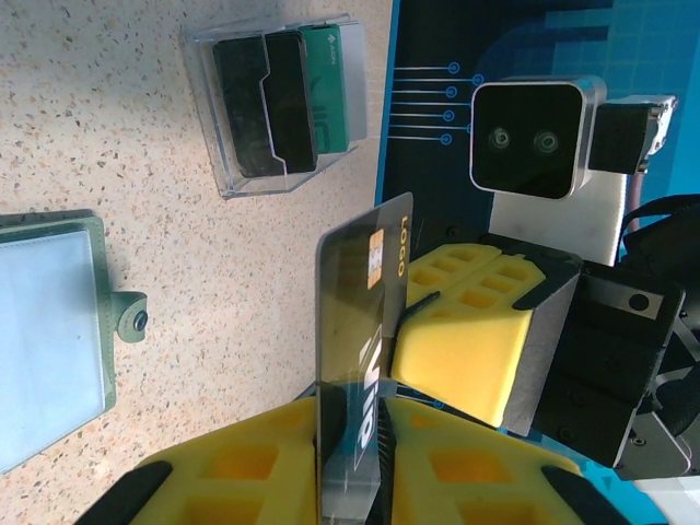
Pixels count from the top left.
- measured depth of the point at (511, 271): 14.2 cm
- the point at (520, 105) or the point at (326, 442) farther away: the point at (520, 105)
- estimated depth of the point at (333, 366): 6.9 cm
- distance between the point at (679, 91) and the point at (333, 366): 73.0 cm
- the point at (630, 23) depth value: 59.2 cm
